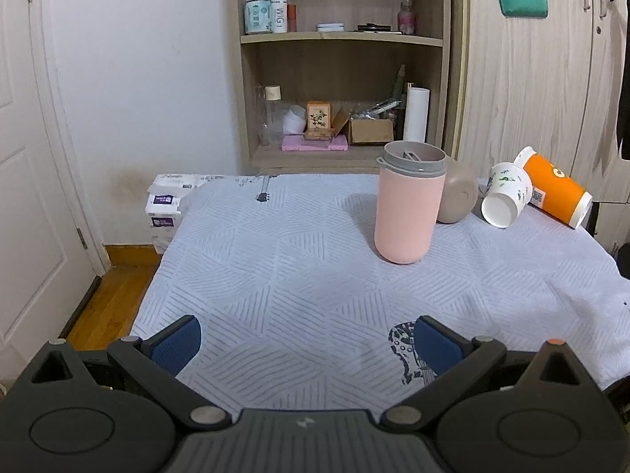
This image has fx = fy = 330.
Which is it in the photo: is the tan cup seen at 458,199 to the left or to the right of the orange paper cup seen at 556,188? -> left
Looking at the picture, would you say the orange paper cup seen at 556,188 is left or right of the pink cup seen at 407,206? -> right
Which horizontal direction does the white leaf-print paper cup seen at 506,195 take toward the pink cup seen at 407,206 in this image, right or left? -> left
